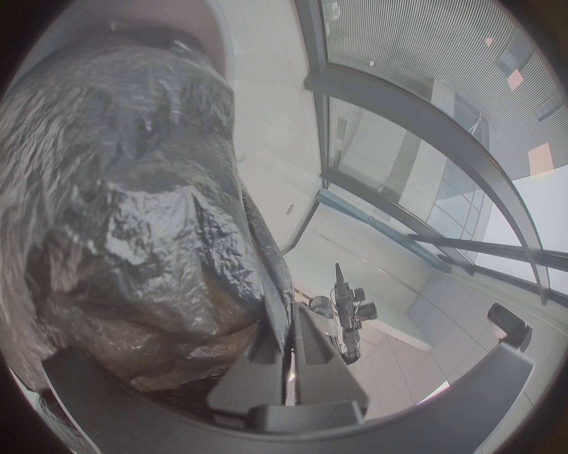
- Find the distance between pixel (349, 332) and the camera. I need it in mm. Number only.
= 426
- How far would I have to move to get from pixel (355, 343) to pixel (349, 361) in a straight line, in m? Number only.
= 0.088
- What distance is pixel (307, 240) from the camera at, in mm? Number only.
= 2934
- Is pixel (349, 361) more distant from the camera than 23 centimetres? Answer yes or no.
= yes
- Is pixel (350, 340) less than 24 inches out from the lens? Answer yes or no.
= yes
